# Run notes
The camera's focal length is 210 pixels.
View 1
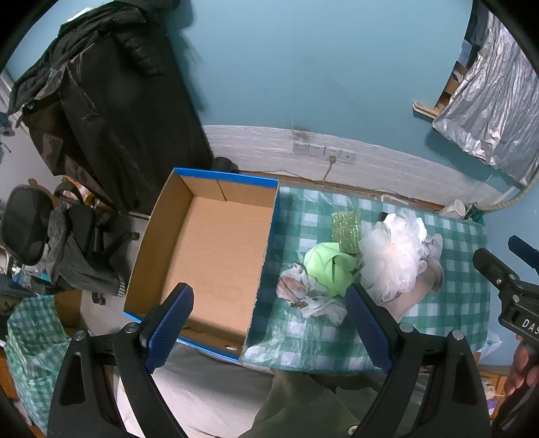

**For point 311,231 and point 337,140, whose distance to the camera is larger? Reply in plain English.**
The more distant is point 337,140.

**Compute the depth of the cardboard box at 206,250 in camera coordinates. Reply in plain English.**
About 44.6cm from the camera.

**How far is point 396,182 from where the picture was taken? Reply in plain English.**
The depth is 106.3cm.

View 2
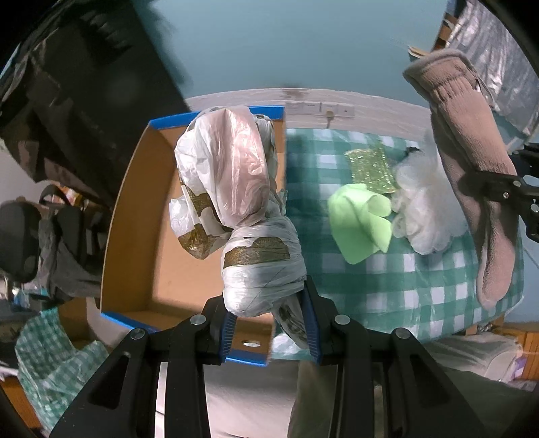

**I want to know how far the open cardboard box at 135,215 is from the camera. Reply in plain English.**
The camera is 26.5cm from the open cardboard box at 135,215.

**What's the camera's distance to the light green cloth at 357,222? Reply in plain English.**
The light green cloth at 357,222 sits about 29.0cm away.

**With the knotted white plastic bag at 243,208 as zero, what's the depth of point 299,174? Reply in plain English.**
Point 299,174 sits 24.5cm further back.

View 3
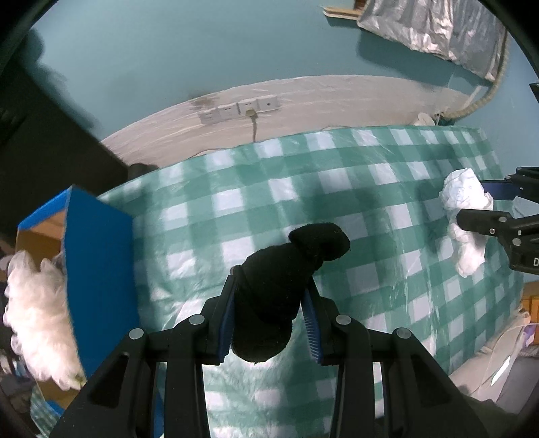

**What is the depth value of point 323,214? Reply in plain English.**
About 22.3cm.

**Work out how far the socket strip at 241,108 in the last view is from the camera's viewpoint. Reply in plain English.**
The camera is 77.1cm from the socket strip at 241,108 in the last view.

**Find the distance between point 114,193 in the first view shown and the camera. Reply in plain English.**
Its depth is about 66.8cm.

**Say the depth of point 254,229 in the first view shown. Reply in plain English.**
That's 45.8cm.

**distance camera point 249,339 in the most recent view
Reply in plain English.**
I'd say 9.3cm.

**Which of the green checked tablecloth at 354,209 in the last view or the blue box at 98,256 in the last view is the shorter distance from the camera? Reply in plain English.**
The blue box.

